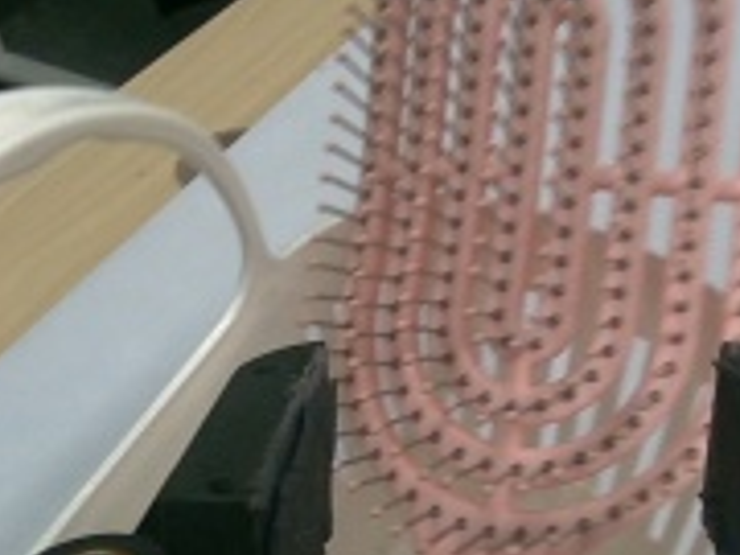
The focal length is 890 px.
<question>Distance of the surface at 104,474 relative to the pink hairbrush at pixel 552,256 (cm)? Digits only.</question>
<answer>7.3</answer>
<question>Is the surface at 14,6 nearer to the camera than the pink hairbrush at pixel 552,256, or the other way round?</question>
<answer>pink hairbrush at pixel 552,256</answer>
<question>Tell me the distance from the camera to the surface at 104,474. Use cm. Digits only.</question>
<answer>12.9</answer>
